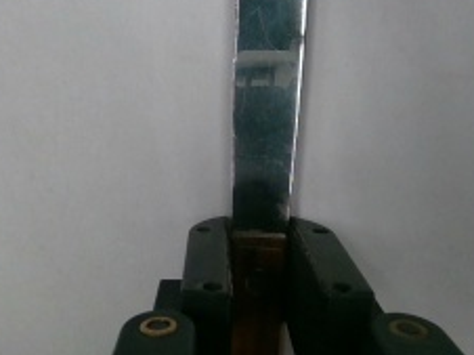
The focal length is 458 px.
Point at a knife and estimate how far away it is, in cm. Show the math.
Position in the image: (269, 127)
Edge pixels: (231, 219), (288, 221)
Size in the image = √((288 − 231)² + (221 − 219)²) = 57 px
Actual size ≈ 1.1 cm
Distance = focal length × actual size ÷ size in the image = 458 × 1.1 ÷ 57 = 8.8 cm
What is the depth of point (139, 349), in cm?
6.3
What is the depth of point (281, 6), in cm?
7.7
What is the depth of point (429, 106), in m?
0.098
